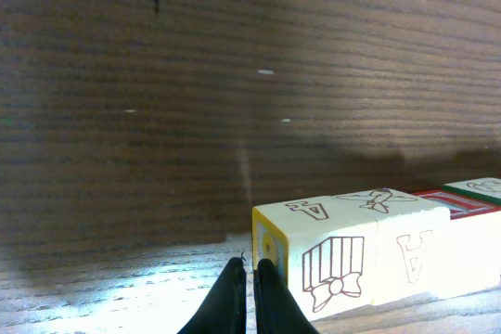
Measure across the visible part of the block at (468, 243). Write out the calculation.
Real size ≈ 3.8 cm
Endpoints: (459, 194), (478, 289)
Size in the image = √((478 − 459)² + (289 − 194)²) = 97 px
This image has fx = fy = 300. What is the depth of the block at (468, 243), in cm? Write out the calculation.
Distance = focal length × real size / size in the image = 300 × 3.8 / 97 = 11.8 cm
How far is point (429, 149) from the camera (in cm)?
13.4
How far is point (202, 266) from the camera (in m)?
0.108
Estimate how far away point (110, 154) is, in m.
0.090
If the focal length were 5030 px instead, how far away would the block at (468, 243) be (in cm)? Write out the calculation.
Distance = focal length × real size / size in the image = 5030 × 3.8 / 97 = 197.1 cm
